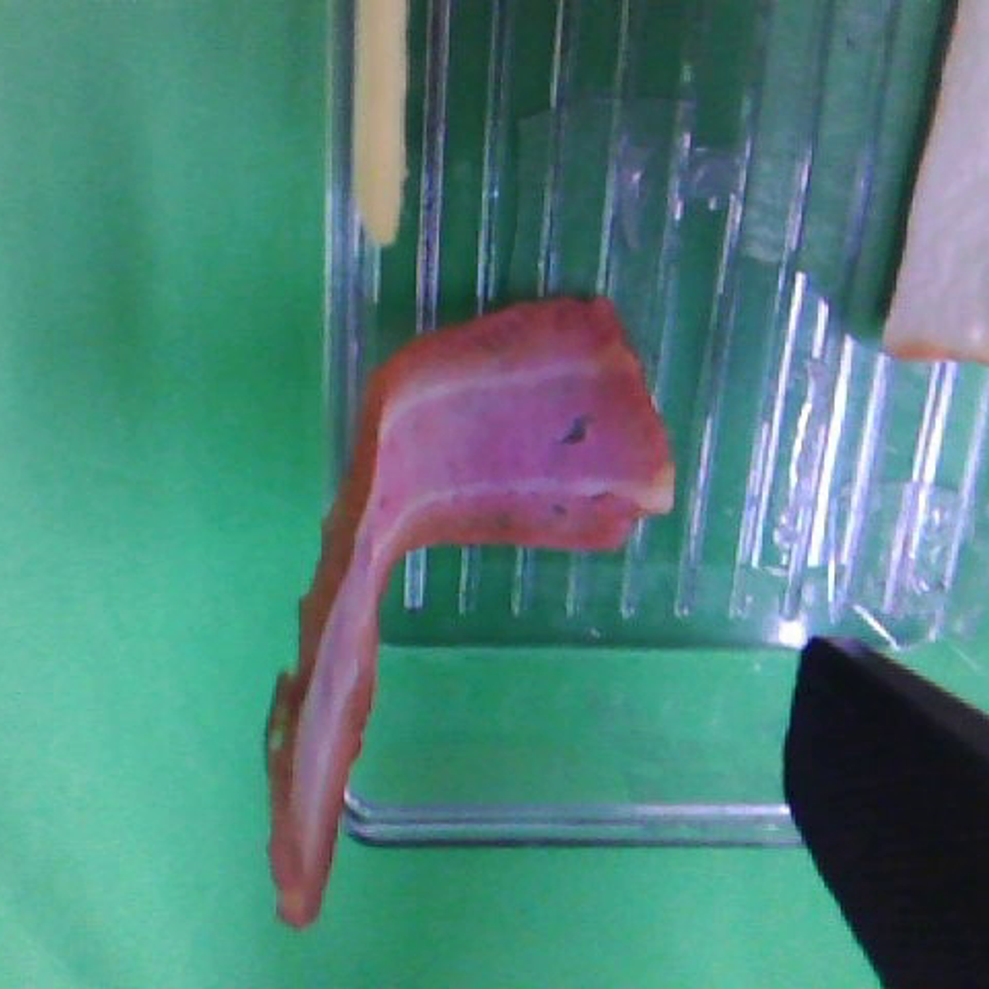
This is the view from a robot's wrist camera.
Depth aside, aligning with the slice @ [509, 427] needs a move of 2.6 cm right and 0.8 cm up.
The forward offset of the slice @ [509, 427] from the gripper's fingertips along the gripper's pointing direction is 7.9 cm.
